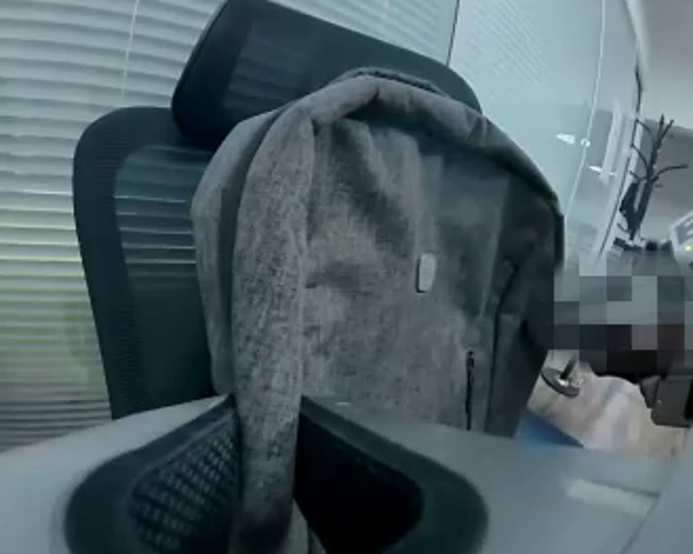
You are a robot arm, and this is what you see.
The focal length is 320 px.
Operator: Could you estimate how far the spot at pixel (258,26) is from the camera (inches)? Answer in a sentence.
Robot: The camera is 9.1 inches from the spot at pixel (258,26).
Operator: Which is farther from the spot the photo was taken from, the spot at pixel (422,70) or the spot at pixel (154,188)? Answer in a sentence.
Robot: I'd go with the spot at pixel (422,70).
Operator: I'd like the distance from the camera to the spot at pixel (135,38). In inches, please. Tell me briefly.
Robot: Somewhere near 9.7 inches.
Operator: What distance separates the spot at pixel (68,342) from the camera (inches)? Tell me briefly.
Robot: 13.7 inches, roughly.
